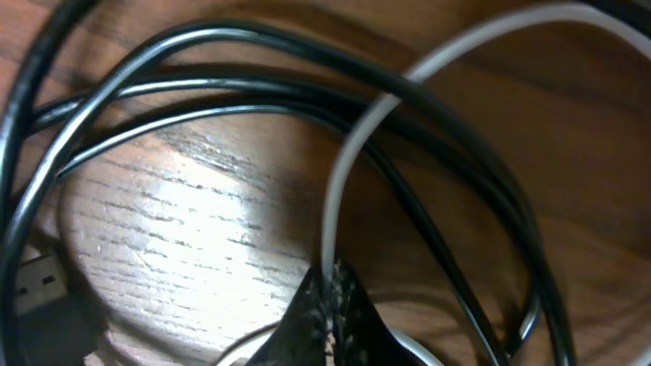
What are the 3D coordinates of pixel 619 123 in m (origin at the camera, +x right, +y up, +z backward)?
(0.075, 0.015, -0.083)

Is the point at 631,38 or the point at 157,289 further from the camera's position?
the point at 157,289

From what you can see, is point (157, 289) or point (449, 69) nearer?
point (449, 69)

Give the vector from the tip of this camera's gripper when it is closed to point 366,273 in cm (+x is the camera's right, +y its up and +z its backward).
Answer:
(1.3, 0.8, -0.2)

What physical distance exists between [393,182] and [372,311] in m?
0.033

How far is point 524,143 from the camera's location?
0.278 feet

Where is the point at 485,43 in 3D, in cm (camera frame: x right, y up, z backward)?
(3.8, 3.3, -7.7)

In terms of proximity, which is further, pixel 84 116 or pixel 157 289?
pixel 157 289

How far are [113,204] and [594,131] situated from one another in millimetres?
130

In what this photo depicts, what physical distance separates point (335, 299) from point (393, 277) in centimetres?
2.5

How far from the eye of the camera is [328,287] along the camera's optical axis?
0.280 ft

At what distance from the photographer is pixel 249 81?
3.13 inches

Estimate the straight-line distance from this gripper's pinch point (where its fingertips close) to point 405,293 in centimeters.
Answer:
2.5

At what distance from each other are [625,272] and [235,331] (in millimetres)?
119

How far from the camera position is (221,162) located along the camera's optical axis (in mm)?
87

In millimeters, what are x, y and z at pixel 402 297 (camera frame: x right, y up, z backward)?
(24, -35, -100)

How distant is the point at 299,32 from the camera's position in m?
0.077

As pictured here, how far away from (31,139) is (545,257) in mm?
145

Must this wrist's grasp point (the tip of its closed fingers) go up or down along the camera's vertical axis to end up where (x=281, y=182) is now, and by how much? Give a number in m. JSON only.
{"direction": "up", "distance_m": 0.035}

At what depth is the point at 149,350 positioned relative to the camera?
0.108 meters

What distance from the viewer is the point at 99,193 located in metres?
0.090

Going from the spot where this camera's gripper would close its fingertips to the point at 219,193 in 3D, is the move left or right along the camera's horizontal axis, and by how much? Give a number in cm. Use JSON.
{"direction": "left", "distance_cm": 2.8}

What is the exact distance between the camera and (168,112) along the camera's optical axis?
83 mm

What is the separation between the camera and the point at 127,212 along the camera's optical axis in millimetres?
92

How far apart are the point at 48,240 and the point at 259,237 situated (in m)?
0.062
